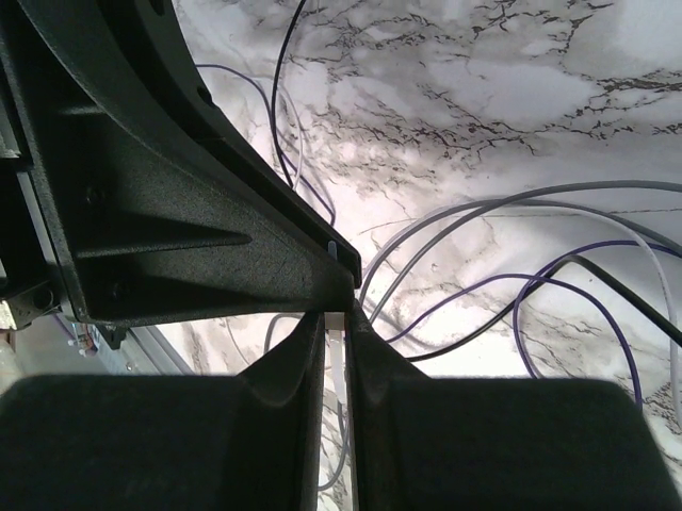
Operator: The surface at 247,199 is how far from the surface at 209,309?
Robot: 3.6 centimeters
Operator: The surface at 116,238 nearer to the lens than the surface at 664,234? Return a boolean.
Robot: true
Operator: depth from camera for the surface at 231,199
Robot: 11.4 centimeters
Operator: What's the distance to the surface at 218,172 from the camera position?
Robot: 11.3 centimeters
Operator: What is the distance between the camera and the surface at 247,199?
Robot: 11.5 centimeters
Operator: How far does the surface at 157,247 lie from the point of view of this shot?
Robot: 11.6 centimeters
